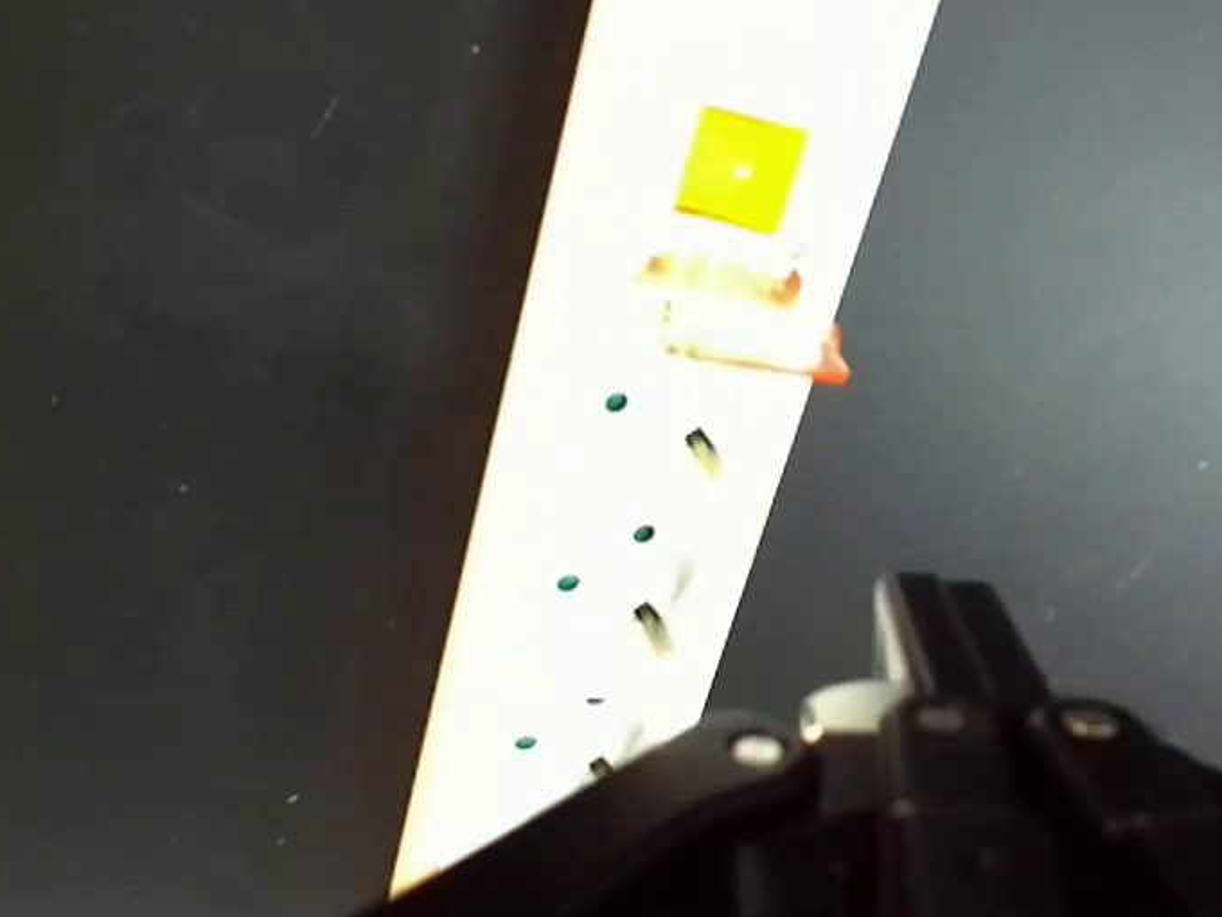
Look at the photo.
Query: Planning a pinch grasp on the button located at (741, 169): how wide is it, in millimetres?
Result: 18
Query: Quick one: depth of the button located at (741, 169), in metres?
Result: 0.22
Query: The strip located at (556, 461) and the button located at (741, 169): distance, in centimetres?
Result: 6
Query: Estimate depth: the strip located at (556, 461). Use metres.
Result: 0.25
